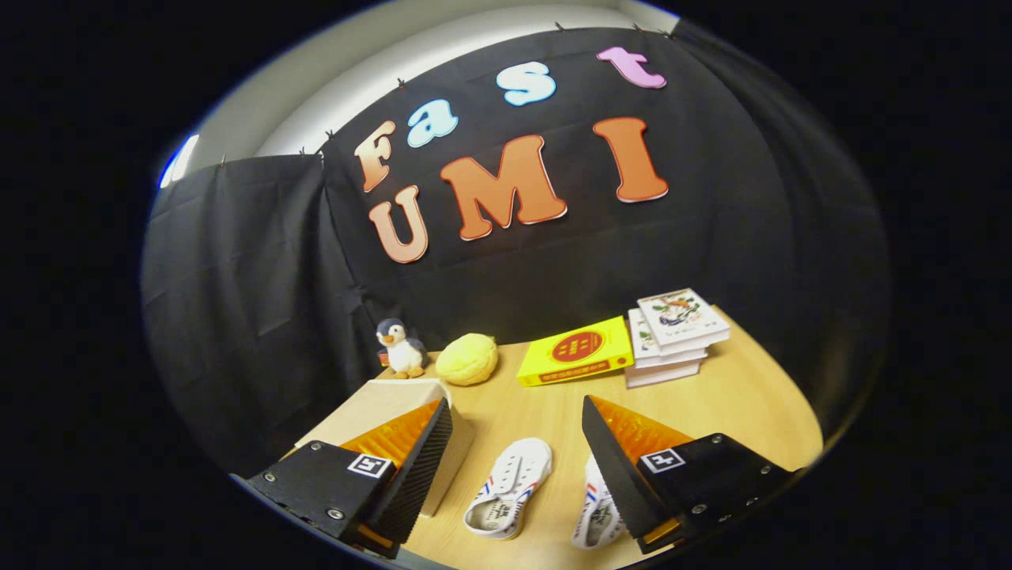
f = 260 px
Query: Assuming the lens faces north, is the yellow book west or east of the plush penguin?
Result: east
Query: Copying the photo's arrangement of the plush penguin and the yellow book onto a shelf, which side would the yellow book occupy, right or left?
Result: right
